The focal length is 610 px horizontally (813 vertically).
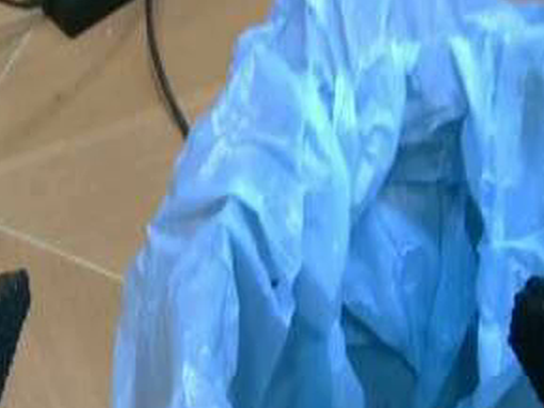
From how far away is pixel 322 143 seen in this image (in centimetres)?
20.7

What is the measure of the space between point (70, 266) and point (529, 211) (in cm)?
33.5

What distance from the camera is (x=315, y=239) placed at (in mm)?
207

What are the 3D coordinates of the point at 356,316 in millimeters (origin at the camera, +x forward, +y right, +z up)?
(279, 39, -39)

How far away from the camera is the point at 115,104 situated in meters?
0.558

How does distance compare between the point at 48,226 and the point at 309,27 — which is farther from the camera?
the point at 48,226

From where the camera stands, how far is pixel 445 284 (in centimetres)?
28.0

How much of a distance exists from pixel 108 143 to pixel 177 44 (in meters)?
0.122

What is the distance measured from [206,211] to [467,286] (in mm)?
140

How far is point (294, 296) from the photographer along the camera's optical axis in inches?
8.35

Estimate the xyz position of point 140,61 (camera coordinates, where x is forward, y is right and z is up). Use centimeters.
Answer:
(59.1, -12.6, 10.2)

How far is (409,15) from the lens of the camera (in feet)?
0.768

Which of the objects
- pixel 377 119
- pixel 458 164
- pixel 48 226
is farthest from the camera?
pixel 48 226

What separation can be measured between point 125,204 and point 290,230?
33.2 centimetres

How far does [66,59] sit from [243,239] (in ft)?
1.477

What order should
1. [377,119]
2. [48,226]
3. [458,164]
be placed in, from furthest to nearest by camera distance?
[48,226] > [458,164] > [377,119]

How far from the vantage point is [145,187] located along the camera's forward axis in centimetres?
51.4

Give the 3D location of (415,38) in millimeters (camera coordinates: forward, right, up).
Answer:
(234, 52, 45)

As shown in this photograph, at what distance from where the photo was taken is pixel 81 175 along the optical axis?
51.0cm

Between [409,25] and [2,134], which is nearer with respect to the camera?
[409,25]

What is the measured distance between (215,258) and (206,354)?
23 mm

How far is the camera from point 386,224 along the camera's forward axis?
0.263m
